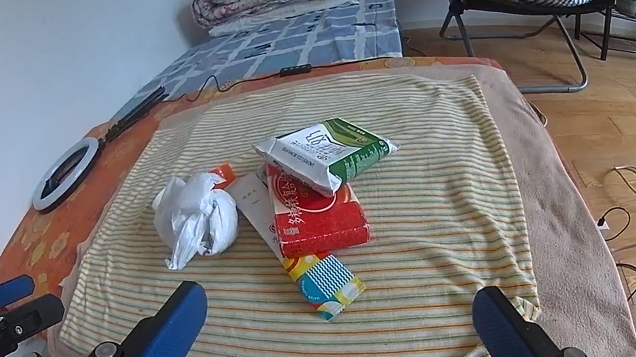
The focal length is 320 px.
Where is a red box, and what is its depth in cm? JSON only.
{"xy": [312, 222], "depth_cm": 27.5}
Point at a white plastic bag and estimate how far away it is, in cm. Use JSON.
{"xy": [196, 217], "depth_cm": 29.2}
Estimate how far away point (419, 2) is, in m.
1.548
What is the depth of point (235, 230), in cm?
31.0
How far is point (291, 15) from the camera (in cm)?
121.9
